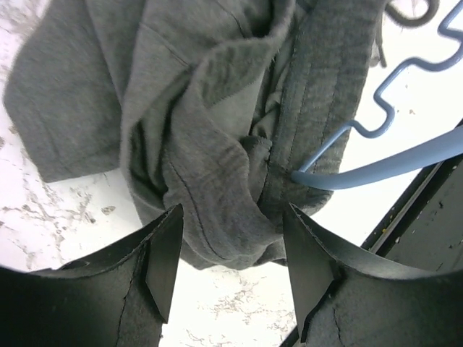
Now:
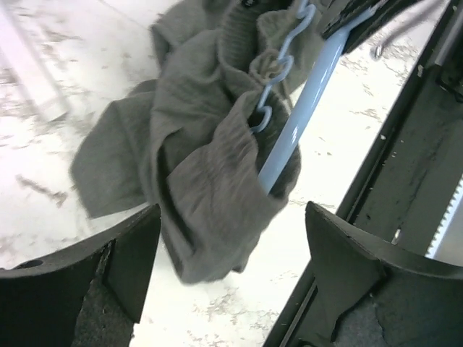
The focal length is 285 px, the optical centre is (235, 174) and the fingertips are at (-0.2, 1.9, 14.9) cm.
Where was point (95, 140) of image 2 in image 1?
[43, 50]
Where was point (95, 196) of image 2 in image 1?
[52, 150]
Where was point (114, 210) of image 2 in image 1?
[84, 172]
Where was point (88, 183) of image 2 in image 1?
[38, 127]
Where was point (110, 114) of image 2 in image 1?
[69, 3]
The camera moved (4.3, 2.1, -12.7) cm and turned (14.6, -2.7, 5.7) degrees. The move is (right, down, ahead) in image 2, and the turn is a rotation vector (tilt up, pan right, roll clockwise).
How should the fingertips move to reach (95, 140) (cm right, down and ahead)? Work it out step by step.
In image 1: (43, 50)
Lens distortion: small
Without the rotation = (43, 50) rotated by (-14.6, 2.7, -5.7) degrees = (66, 148)
Parallax in x = 66 − 95 = -29 px
Pixels from centre = 66 − 235 = -169 px
Depth = (focal length × move right − pixels from centre × move ahead) / parallax = (285 × 4.3 − (-169) × (-12.7)) / (-29) = (1225.5 − 2146.3) / (-29) = -920.8 / (-29) = 31.8 cm
Right of the camera ≈ -15.8 cm
Down from the camera ≈ -3.8 cm
Offset = (right, down, depth) − fingertips = (-15.8, -3.8, 31.8) − (-0.2, 1.9, 14.9) = (-15.6, -5.7, 16.9) cm
Between the fingers? no
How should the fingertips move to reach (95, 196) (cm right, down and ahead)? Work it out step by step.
In image 1: (52, 150)
Lens distortion: small
Without the rotation = (52, 150) rotated by (-14.6, 2.7, -5.7) degrees = (69, 240)
Parallax in y = 240 − 196 = 44 px
Pixels from centre = 240 − 174 = 66 px
Depth = (focal length × move down − pixels from centre × move ahead) / parallax = (285 × 2.1 − 66 × (-12.7)) / 44 = (598.5 − (-838.2)) / 44 = 1436.7 / 44 = 32.7 cm
Right of the camera ≈ -16.2 cm
Down from the camera ≈ 2.6 cm
Offset = (right, down, depth) − fingertips = (-16.2, 2.6, 32.7) − (-0.2, 1.9, 14.9) = (-16.0, 0.7, 17.8) cm
Between the fingers? no
